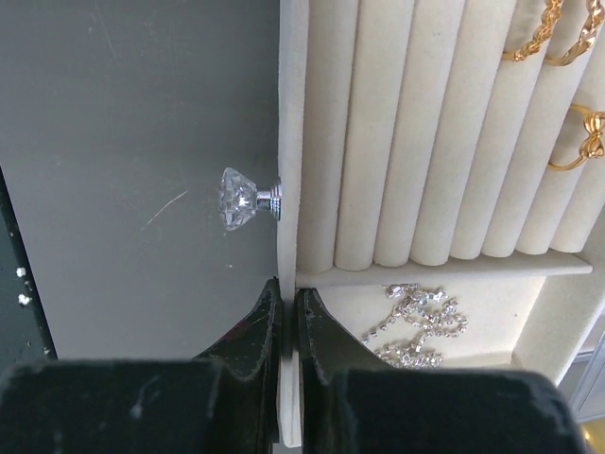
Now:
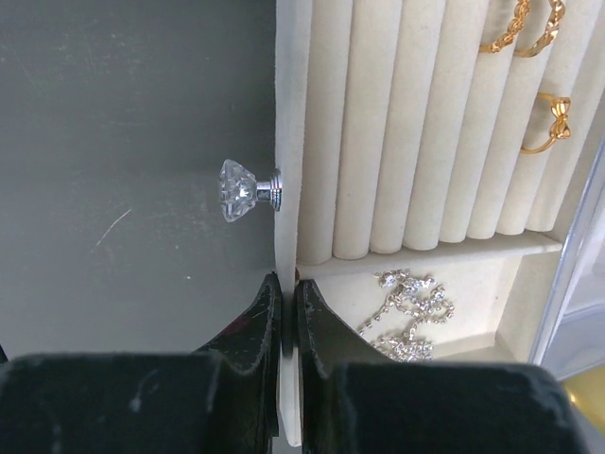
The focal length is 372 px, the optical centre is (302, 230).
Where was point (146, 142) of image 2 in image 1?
[212, 126]
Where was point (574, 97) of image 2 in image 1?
out of view
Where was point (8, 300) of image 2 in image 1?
[56, 266]
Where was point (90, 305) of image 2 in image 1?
[132, 280]
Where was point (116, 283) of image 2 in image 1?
[160, 261]
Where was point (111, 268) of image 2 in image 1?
[157, 246]
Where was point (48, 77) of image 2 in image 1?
[128, 50]
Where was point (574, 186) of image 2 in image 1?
out of view
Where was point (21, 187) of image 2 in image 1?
[84, 157]
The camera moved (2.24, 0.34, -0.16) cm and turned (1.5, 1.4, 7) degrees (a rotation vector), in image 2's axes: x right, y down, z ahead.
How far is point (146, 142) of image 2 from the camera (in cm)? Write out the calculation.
Same point in image 1: (212, 126)
Lens distortion: small
Without the rotation = (212, 126) rotated by (-1.5, -1.4, -7) degrees = (192, 148)
Shift in x = 192 - 146 = 46 px
Pixels from centre = 192 - 302 = -110 px
Depth = (focal length * move right - pixels from centre * move ahead) / shift = (372 * 2.24 - (-110) * (-0.16)) / 46 = (833.28 - 17.6) / 46 = 815.68 / 46 = 17.7 cm
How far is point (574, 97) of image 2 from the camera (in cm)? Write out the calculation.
Same point in image 1: out of view, so can't triangulate
Depth ≈ 18.7 cm
